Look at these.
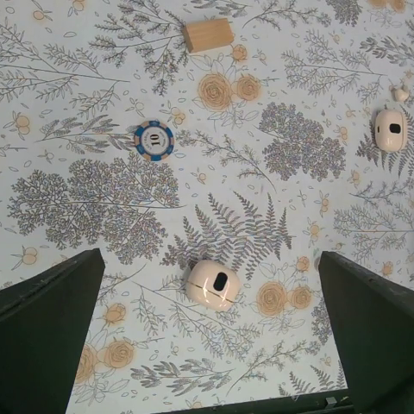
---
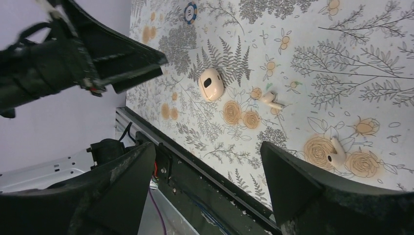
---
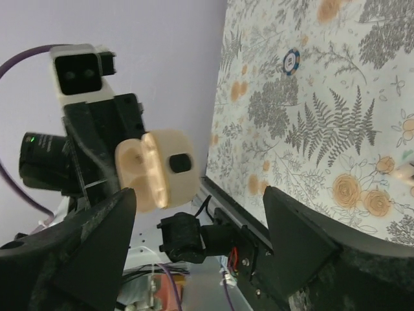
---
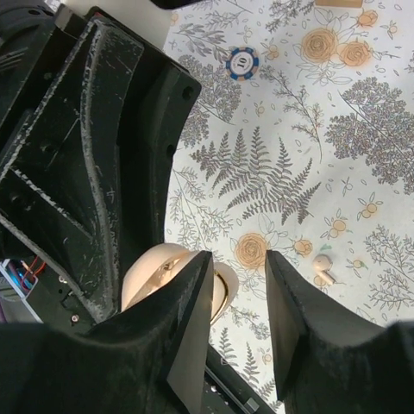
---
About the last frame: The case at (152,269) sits 0.036 metres from the gripper's fingertips.
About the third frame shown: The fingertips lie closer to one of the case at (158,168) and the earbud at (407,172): the case.
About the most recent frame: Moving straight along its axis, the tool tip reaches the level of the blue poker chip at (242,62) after 0.331 metres.
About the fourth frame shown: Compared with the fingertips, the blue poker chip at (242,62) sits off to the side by 0.003 metres to the right.
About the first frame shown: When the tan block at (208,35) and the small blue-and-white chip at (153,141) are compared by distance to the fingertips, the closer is the small blue-and-white chip.
